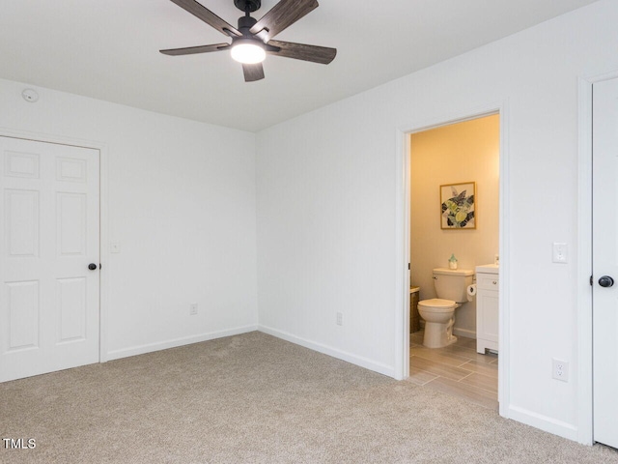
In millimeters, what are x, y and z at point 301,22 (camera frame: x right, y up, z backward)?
(-43, 1232, -2348)

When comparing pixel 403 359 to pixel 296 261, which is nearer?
pixel 403 359

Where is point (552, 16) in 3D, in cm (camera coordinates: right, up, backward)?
(139, 123, -228)

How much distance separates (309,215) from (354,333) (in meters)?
1.26

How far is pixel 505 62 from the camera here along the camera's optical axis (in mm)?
2523

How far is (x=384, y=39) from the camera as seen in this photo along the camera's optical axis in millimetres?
2539

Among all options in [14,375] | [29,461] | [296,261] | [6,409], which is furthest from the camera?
[296,261]

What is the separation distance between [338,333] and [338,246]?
81cm

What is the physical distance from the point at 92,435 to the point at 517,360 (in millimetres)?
2592

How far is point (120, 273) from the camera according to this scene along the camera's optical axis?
380cm

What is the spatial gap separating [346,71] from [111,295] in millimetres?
2894

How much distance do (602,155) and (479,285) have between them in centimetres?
200

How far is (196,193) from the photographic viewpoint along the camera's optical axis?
170 inches

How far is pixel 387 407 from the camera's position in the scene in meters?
2.66

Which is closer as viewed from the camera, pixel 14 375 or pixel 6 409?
pixel 6 409

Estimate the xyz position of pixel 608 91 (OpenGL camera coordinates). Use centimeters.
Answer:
(160, 75, -212)

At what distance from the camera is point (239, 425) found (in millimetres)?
2432

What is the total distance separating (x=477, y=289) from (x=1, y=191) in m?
4.28

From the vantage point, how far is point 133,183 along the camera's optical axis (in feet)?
12.7

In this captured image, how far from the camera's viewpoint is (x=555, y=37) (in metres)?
2.30

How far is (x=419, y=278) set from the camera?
4.95m

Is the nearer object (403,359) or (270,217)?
(403,359)

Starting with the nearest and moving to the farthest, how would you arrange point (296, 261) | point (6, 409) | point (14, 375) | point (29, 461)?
point (29, 461) < point (6, 409) < point (14, 375) < point (296, 261)
